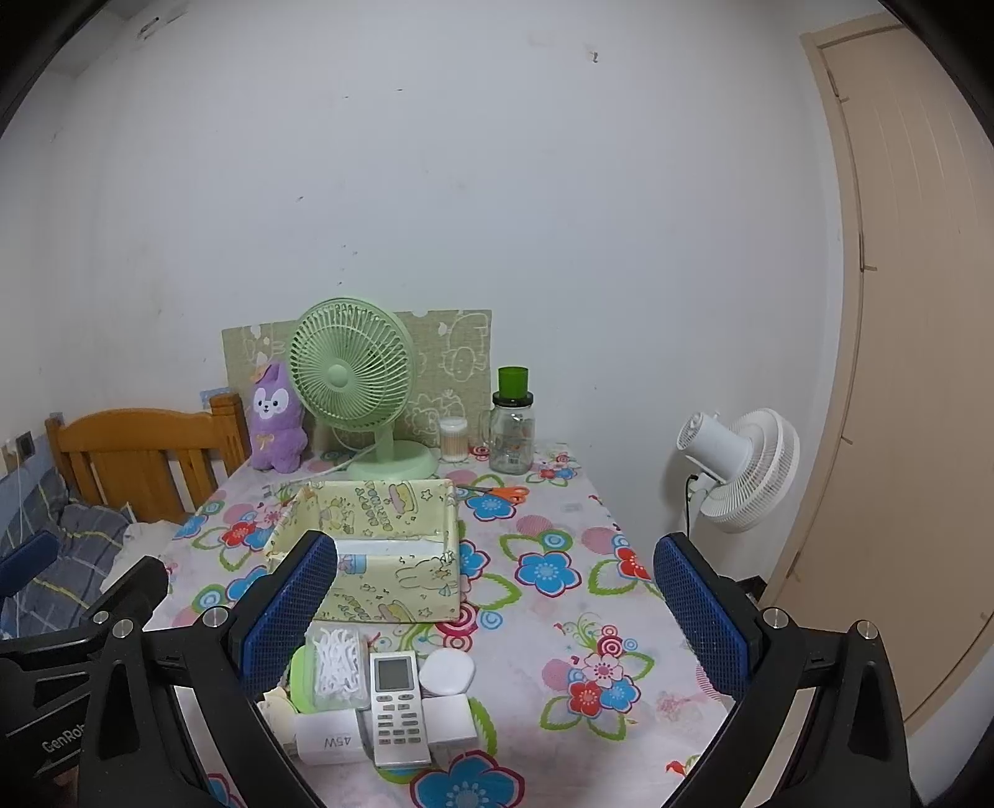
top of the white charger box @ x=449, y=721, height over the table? About 24 millimeters
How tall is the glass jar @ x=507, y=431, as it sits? About 175 millimeters
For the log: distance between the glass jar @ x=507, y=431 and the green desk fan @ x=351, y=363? About 292 millimeters
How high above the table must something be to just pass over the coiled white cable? About 33 millimeters
